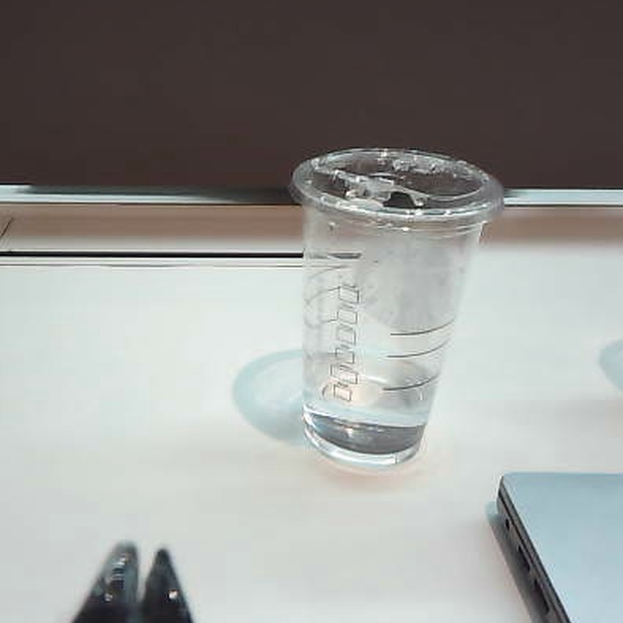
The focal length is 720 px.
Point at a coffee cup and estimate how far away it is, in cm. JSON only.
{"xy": [391, 309], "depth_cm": 33.1}
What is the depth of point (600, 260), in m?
0.642
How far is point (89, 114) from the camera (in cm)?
67.4
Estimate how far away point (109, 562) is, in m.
0.316
